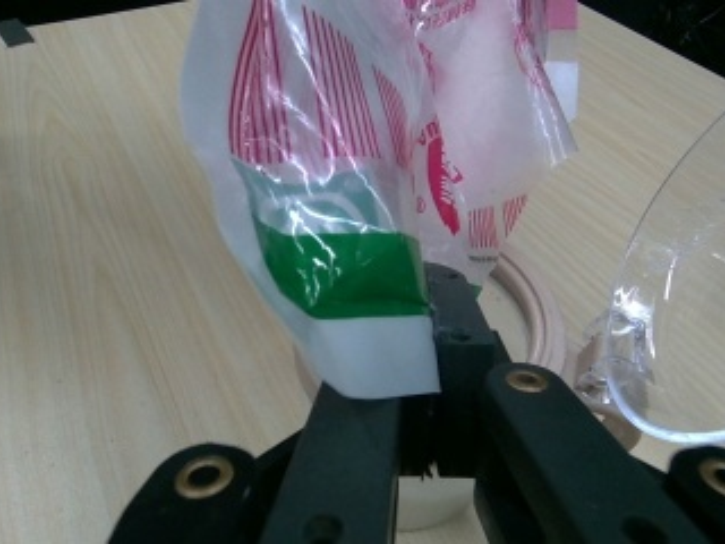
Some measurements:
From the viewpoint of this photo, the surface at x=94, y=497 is 19.3 cm away.
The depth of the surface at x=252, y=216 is 7.2 cm.
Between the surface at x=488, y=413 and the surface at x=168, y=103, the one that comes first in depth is the surface at x=488, y=413.
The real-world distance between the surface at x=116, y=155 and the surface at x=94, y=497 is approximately 22.0 cm.
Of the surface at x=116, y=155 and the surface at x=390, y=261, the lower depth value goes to the surface at x=390, y=261.
